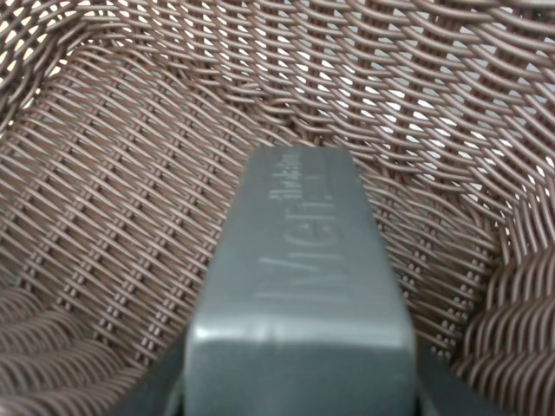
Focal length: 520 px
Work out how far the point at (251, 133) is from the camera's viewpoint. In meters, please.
0.256 meters

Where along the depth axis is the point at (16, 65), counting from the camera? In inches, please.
10.1 inches

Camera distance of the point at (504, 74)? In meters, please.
0.186 meters

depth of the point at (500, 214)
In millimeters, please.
226 millimeters

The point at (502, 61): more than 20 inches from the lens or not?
No

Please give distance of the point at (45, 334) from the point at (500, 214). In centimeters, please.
18.9 centimeters

